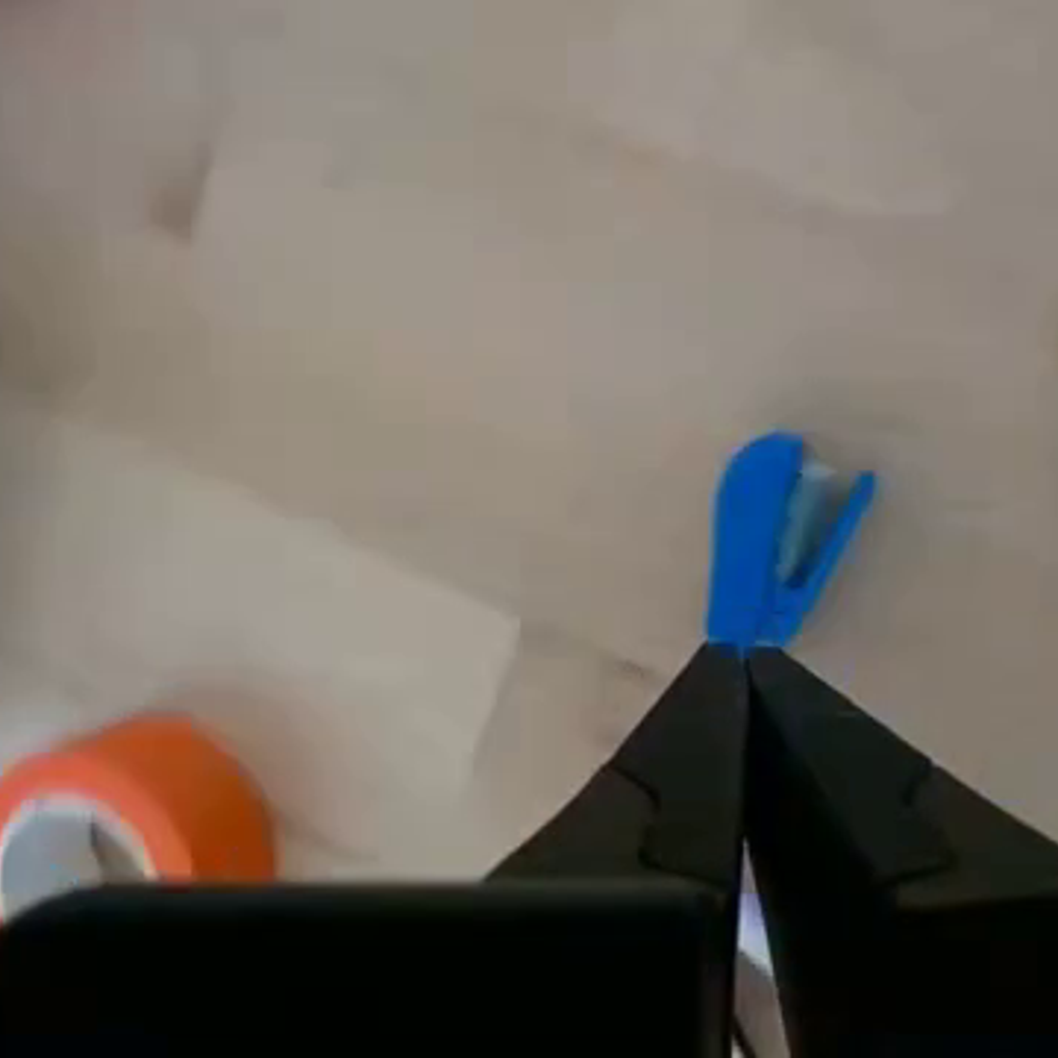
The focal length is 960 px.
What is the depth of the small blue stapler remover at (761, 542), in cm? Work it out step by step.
Physical size ≈ 2.3 cm
Edges: (711, 517), (829, 576)
Apparent size = √((829 − 711)² + (576 − 517)²) = 132 px
Distance from the camera = focal length × physical size ÷ apparent size = 960 × 2.3 ÷ 132 = 16.7 cm
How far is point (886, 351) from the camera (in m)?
0.170
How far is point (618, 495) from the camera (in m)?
0.186
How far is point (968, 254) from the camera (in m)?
0.165
